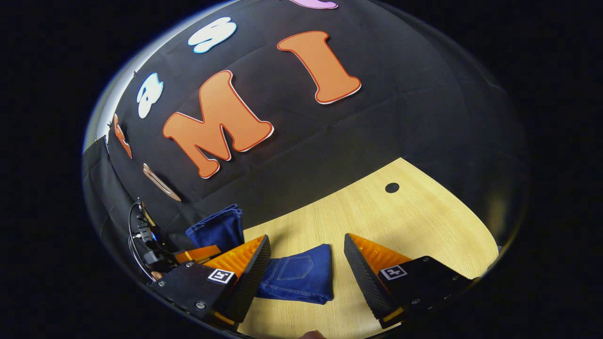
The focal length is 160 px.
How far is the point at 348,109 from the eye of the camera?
0.405m

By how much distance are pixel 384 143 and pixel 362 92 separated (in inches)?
8.73

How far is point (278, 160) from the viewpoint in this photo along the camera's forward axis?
480 mm

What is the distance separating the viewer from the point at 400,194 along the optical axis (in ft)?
1.347

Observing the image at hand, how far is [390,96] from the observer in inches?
14.86

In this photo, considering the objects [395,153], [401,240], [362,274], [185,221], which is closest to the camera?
[362,274]

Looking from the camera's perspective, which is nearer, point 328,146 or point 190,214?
point 328,146

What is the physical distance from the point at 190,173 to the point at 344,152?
0.582m

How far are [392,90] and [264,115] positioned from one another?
0.426 m

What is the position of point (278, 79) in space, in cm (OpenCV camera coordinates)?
(-6.8, -29.5, 33.8)

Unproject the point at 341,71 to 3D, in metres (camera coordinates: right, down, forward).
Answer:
(0.112, -0.334, 0.333)

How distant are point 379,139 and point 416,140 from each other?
0.188m

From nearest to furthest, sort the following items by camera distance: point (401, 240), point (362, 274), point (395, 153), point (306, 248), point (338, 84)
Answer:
point (362, 274) → point (401, 240) → point (338, 84) → point (306, 248) → point (395, 153)

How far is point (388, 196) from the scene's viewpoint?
43.4 cm

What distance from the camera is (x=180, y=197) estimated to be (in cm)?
53.1

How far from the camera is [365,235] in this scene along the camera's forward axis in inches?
14.28

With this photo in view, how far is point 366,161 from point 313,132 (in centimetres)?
23.9

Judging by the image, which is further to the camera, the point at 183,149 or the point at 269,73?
the point at 183,149

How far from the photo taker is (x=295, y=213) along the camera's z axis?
23.93 inches

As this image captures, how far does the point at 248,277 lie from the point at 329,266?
315mm

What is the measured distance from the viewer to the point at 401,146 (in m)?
0.493

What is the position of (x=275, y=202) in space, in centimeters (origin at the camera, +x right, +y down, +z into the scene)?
(-10.9, 13.4, 58.8)
